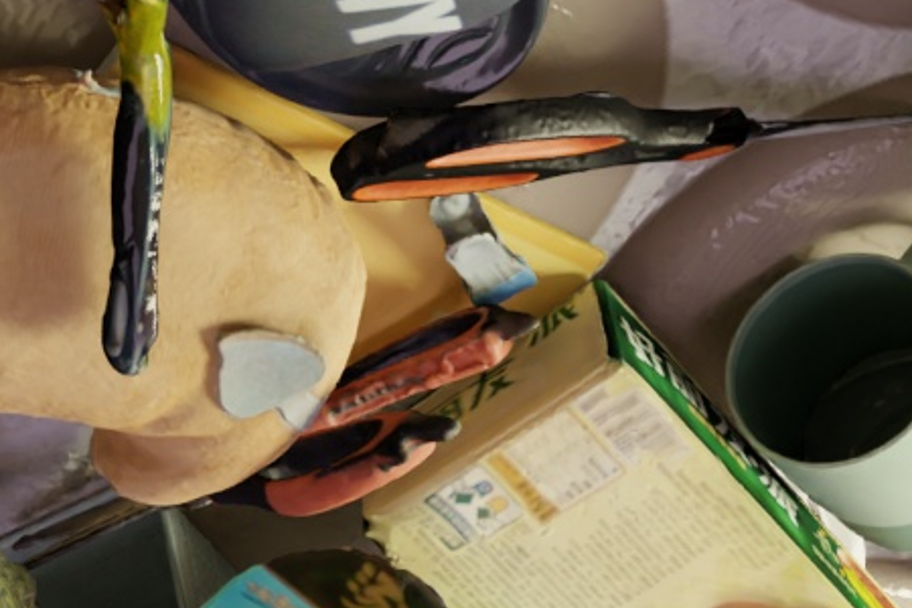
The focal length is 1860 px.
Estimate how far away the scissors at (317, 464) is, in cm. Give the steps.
Edges: (29, 563), (526, 315)
Actual size across the view ≈ 18.9 cm
Apparent size = √((526 - 29)² + (563 - 315)²) = 555 px
Depth = focal length · actual size / apparent size = 1860 · 18.9 / 555 = 63.3 cm
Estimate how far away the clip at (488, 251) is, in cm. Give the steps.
Edges: (435, 197), (504, 304)
Actual size across the view ≈ 4.3 cm
Apparent size = √((504 - 435)² + (304 - 197)²) = 127 px
Depth = focal length · actual size / apparent size = 1860 · 4.3 / 127 = 63.0 cm
